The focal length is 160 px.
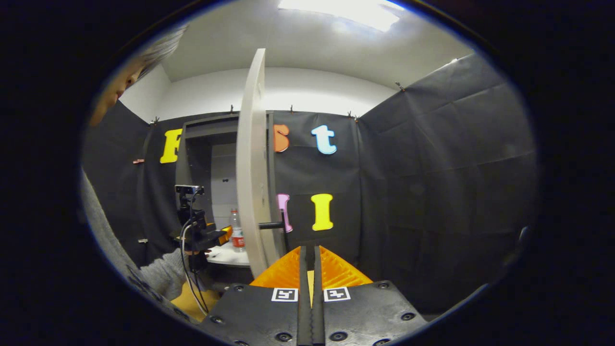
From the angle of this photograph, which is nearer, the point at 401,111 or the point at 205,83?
the point at 401,111

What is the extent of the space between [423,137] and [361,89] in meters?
1.472

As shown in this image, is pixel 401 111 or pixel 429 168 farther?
pixel 401 111

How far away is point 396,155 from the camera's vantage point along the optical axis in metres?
0.838

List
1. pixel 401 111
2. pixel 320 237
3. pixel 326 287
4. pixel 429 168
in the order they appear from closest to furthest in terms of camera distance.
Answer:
1. pixel 326 287
2. pixel 429 168
3. pixel 401 111
4. pixel 320 237

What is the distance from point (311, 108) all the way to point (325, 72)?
96.6cm

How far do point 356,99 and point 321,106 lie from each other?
562 mm

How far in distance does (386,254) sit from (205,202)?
112.6 centimetres

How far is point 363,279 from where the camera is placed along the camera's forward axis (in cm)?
7.1

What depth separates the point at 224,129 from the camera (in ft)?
1.710

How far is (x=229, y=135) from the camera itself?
0.576m

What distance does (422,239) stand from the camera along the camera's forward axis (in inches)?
23.72

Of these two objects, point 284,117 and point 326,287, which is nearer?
point 326,287

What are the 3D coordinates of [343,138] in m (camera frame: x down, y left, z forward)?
(-0.346, -0.280, 1.174)

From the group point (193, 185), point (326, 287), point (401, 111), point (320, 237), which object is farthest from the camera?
point (320, 237)

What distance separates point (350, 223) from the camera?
1059 mm

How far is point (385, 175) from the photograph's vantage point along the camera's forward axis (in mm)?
915

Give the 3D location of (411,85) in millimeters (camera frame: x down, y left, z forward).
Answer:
(-661, -655, 649)

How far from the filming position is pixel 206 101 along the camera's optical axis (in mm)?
1146

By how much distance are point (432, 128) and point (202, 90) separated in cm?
209.9

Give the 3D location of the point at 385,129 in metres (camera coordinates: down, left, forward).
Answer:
(-0.364, -0.523, 0.920)

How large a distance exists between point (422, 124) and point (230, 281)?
4.582ft

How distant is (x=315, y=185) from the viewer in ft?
3.475
